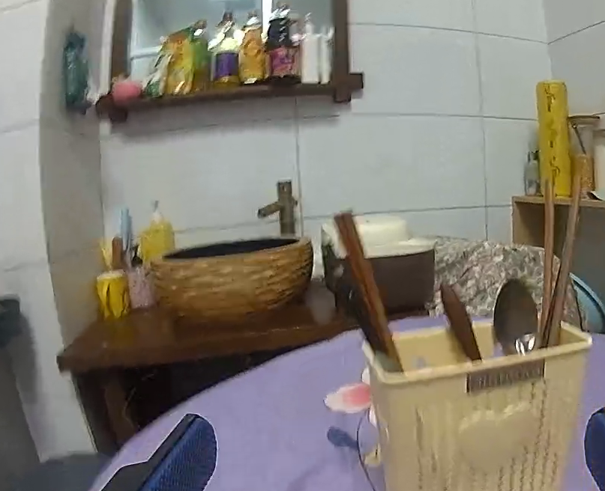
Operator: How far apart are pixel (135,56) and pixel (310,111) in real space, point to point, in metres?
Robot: 0.571
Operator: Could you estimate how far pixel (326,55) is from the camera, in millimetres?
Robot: 1255
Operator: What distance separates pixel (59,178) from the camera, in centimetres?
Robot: 96.6
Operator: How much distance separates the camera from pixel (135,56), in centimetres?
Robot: 125.0
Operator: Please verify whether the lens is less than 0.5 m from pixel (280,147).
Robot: No
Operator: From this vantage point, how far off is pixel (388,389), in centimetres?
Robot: 24.1
